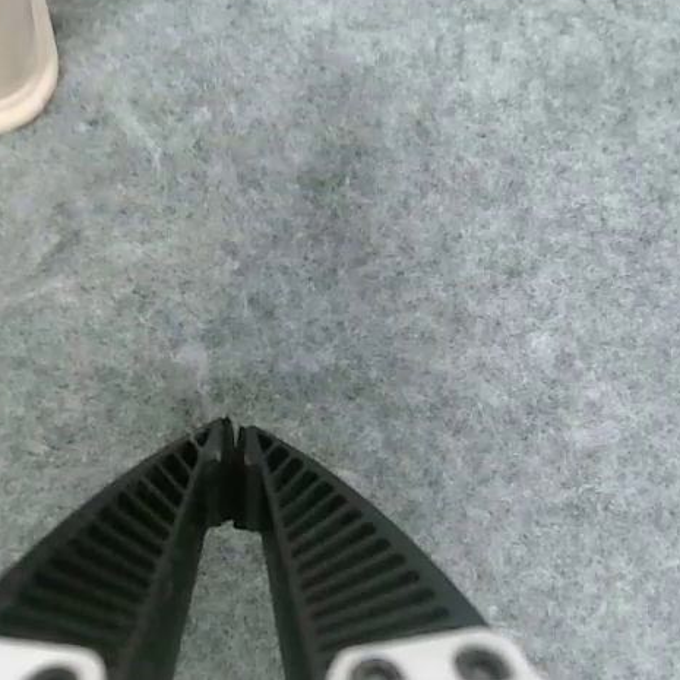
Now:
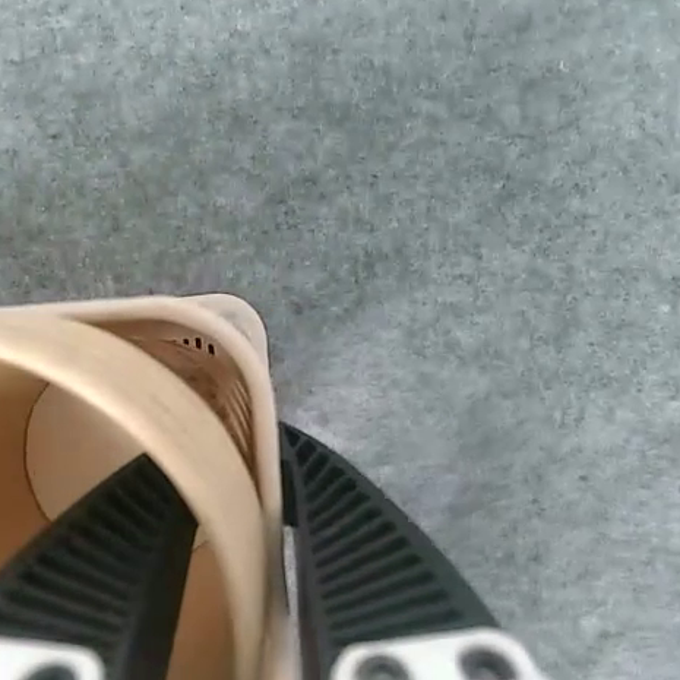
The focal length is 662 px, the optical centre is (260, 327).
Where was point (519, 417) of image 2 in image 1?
[370, 55]
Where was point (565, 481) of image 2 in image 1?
[452, 138]
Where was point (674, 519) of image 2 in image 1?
[606, 180]
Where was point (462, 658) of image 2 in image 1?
on the gripper
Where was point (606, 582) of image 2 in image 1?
[547, 279]
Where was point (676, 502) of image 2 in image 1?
[600, 156]
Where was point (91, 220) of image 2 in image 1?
out of view
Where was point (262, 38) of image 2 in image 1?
out of view
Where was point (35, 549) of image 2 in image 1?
on the gripper
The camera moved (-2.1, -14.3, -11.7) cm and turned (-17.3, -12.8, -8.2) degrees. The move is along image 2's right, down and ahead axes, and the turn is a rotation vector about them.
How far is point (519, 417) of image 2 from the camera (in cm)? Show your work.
Same point in image 1: (370, 55)
Lens distortion: small
Corrected for the turn = (370, 55) rotated by (17.3, 12.8, 8.2) degrees = (640, -221)
Shift in y = -221 - 417 = -638 px
Pixels from centre = -221 - 327 = -548 px
Depth = (focal length · move down - pixels from centre · move ahead) / shift = (662 · (-14.3) - (-548) · (-11.7)) / (-638) = (-9466.6 - 6411.6) / (-638) = -15878.2 / (-638) = 24.9 cm
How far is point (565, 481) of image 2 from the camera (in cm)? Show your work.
Same point in image 1: (452, 138)
Lens distortion: small
Corrected for the turn = (452, 138) rotated by (17.3, 12.8, 8.2) degrees = (723, -93)
Shift in y = -93 - 481 = -574 px
Pixels from centre = -93 - 327 = -420 px
Depth = (focal length · move down - pixels from centre · move ahead) / shift = (662 · (-14.3) - (-420) · (-11.7)) / (-574) = (-9466.6 - 4914) / (-574) = -14380.6 / (-574) = 25.1 cm
